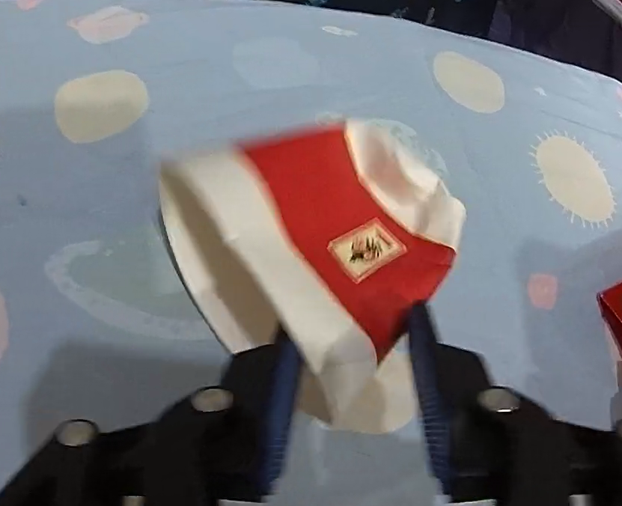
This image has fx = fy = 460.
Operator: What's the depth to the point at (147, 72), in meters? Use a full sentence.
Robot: The distance between the camera and the point at (147, 72) comes out to 0.195 m.
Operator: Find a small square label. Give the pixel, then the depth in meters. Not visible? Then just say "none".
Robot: (367, 251), 0.129 m
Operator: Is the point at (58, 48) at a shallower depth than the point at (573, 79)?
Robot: yes
